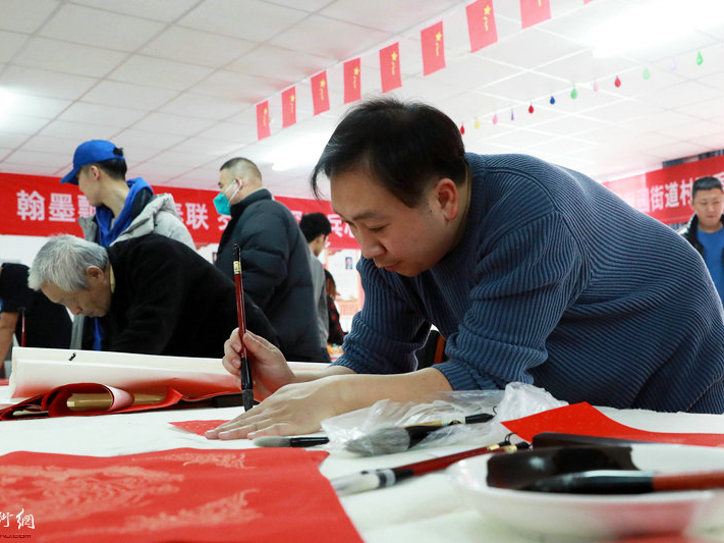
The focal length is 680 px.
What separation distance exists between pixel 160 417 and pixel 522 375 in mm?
651

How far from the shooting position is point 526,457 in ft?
1.58

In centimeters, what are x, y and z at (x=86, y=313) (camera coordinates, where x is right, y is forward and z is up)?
(-91, 225, -14)

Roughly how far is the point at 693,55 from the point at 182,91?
3.92 m

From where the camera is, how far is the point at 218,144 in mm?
6799

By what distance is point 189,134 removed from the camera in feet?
21.2

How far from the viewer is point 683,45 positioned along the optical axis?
16.5 feet

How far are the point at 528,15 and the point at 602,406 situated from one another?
3019 millimetres

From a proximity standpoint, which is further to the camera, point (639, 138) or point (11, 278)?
point (639, 138)

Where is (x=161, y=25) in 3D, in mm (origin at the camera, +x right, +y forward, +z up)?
(-1239, 4197, 1515)

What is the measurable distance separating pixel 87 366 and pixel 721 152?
7.99 meters

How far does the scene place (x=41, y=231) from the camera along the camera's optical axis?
7.38 m

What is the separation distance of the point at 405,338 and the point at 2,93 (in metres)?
4.91

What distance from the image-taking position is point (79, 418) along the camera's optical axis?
1255 millimetres

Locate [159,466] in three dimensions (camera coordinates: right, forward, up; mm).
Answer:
(-207, 693, -198)

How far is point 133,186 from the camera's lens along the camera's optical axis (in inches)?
113

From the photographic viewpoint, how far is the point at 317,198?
53.4 inches

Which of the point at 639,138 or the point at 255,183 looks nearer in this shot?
the point at 255,183

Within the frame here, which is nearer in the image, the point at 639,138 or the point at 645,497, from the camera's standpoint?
the point at 645,497

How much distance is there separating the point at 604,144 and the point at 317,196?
695 centimetres

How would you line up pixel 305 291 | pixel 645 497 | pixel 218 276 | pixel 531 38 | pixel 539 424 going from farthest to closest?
pixel 531 38, pixel 305 291, pixel 218 276, pixel 539 424, pixel 645 497

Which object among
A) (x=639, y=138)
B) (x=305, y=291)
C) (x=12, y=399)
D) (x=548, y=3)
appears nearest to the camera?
(x=12, y=399)

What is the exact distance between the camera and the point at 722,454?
465mm
